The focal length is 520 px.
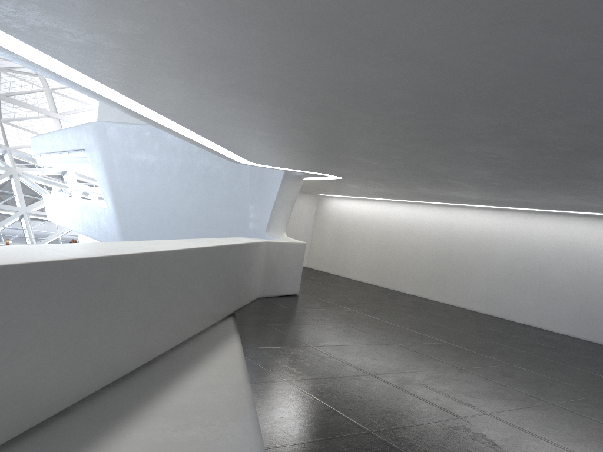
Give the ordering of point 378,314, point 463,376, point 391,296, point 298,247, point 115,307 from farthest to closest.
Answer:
point 391,296, point 298,247, point 378,314, point 463,376, point 115,307

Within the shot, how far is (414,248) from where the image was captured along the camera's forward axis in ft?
72.1

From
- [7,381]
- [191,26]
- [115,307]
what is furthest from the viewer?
[115,307]

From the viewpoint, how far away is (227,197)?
2132 cm

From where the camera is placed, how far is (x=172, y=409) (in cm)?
635

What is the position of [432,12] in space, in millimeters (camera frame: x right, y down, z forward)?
(872, -1425, 3476)

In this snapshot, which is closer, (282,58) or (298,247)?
(282,58)

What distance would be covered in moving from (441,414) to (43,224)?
158ft

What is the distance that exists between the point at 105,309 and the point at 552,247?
50.2ft

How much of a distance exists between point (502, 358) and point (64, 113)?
50.6 meters

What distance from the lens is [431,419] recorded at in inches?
277

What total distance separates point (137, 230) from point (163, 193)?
7.25 ft

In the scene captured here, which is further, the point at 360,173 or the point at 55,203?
the point at 55,203

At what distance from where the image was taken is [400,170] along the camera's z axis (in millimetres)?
12298

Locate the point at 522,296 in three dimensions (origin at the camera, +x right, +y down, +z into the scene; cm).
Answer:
(758, 244, 1794)

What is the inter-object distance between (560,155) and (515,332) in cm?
912

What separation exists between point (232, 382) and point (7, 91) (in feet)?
167

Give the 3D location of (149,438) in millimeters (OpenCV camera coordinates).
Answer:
(-1596, 2241, 5498)

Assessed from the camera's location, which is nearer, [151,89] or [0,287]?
[0,287]

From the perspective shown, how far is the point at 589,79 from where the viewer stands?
443 cm

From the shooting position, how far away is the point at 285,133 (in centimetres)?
882

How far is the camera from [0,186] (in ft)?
154

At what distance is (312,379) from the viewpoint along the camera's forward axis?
26.4ft
